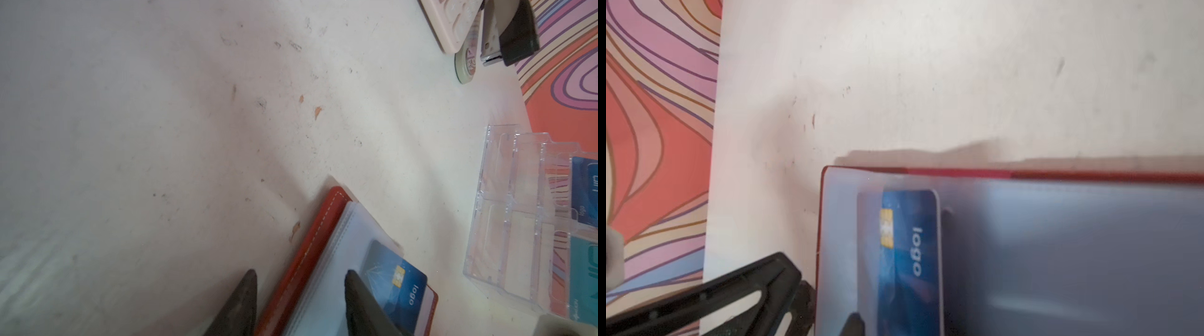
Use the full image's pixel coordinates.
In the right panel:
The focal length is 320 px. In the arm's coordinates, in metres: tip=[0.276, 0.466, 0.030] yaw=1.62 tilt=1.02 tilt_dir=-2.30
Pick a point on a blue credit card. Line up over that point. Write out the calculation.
Blue credit card: at (913, 241)
Going straight down, the gripper lands at: (899, 330)
Offset right in the picture: about 0.012 m
Offset up in the picture: about 0.025 m
Picture right, in the arm's axes = (cos(yaw), sin(yaw)) = (cos(1.62), sin(1.62)) = (-0.049, 0.999)
Picture up, in the arm's axes = (-sin(yaw), cos(yaw)) = (-0.999, -0.049)
Move = offset right * picture right + offset up * picture up = 0.012 * (-0.049, 0.999) + 0.025 * (-0.999, -0.049) = (-0.026, 0.011) m
Target = tip + move = (0.276, 0.466) + (-0.026, 0.011) = (0.250, 0.477) m
Distance to move = sqrt((-0.026)^2 + 0.011^2) = 0.028 m
Lined up before the move (within 0.02 m)? 0.028 >= 0.02, so no
